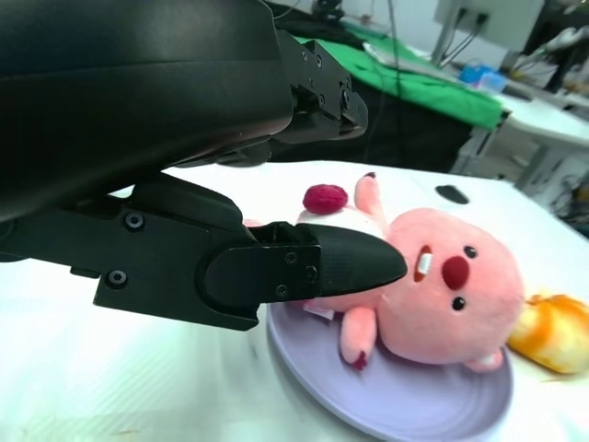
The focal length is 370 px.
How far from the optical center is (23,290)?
0.263m

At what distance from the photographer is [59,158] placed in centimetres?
5.6

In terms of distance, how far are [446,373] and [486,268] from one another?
9.5cm

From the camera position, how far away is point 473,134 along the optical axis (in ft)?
3.205

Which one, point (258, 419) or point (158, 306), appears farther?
point (258, 419)

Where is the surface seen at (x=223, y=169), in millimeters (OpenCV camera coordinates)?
(-105, -70, 502)

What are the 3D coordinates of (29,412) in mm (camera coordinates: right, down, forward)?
(-150, 107, 201)

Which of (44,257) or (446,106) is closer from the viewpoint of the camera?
(44,257)

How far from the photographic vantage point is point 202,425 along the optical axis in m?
0.219

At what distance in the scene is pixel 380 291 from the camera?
0.899 feet

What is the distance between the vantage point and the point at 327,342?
11.47 inches

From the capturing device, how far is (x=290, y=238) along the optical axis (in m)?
0.107

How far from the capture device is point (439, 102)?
0.893 metres

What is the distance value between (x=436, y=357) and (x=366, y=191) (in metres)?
0.146

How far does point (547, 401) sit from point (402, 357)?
12.9 centimetres

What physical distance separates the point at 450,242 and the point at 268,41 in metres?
0.231

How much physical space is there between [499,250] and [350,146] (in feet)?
2.191

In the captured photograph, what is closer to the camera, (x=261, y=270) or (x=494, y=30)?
(x=261, y=270)

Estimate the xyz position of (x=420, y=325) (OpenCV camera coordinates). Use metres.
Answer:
(0.086, 0.075, 0.261)

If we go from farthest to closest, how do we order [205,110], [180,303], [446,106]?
[446,106] > [180,303] > [205,110]

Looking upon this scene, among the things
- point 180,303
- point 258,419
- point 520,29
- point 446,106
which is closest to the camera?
point 180,303

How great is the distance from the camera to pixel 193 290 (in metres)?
0.089

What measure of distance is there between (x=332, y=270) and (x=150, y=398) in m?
0.185
